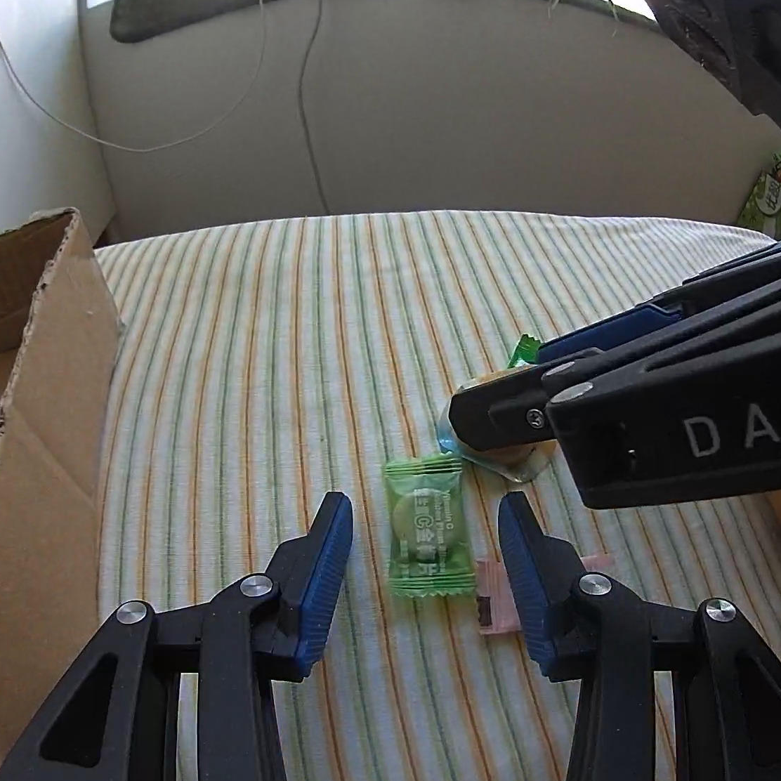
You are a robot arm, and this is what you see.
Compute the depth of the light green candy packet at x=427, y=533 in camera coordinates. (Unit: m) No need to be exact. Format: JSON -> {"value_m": 0.12}
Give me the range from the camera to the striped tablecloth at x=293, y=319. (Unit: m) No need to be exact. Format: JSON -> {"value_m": 0.17}
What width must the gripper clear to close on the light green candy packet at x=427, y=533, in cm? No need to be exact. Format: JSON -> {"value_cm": 2}
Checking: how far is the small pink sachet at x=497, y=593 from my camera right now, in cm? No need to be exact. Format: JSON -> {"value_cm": 11}
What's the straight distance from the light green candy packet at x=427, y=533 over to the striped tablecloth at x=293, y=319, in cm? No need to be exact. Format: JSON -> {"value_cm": 10}
